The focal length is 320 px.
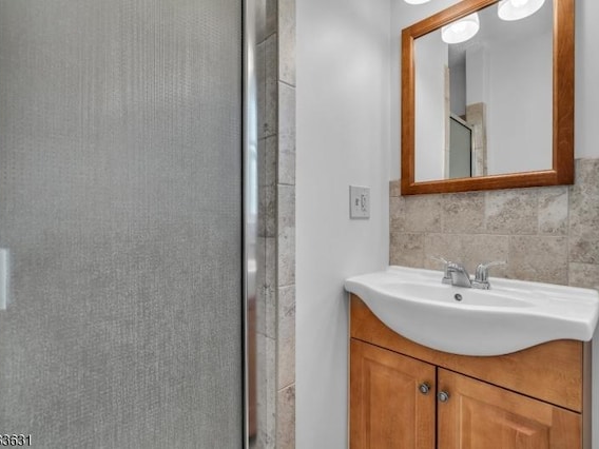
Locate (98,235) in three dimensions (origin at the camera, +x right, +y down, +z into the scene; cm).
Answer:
(-45, 2, 74)

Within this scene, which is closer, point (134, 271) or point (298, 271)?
point (134, 271)

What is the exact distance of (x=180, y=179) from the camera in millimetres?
858

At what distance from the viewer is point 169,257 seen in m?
0.84

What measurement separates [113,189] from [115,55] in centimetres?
31

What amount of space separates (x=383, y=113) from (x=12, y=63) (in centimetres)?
119

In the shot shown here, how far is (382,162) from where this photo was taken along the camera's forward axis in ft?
4.52

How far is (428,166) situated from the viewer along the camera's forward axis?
1316 millimetres

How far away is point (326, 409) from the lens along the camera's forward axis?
114cm

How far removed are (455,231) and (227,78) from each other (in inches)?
38.5

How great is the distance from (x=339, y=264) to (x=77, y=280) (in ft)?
2.57

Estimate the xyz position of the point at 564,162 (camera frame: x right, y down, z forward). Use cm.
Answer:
(83, -19, 97)

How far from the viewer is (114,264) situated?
0.76m

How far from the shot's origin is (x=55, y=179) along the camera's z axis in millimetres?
684

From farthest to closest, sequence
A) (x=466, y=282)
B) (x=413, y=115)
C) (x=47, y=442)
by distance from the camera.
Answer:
(x=413, y=115) → (x=466, y=282) → (x=47, y=442)

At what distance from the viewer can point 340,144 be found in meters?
1.18

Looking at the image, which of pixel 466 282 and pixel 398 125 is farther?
pixel 398 125

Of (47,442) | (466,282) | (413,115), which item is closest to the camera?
(47,442)

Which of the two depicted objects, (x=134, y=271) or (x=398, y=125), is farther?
(x=398, y=125)

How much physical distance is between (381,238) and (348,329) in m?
0.41

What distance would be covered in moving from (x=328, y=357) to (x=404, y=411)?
0.96 feet

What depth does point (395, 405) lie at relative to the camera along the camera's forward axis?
3.42 feet

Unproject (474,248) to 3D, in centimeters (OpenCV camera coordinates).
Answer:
(66, 9, 118)
